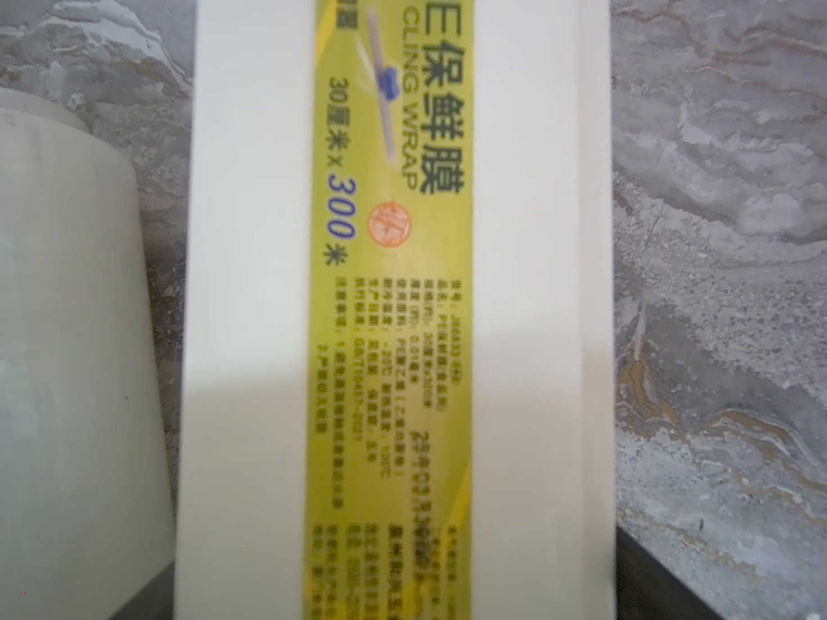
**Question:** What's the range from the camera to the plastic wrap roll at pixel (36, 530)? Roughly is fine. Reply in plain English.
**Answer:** Relative to the camera, the plastic wrap roll at pixel (36, 530) sits at a depth of 12 cm.

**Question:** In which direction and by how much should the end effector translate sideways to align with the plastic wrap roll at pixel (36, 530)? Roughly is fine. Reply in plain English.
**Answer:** The lateral move that lines the hand up with the plastic wrap roll at pixel (36, 530) is 12 cm left.

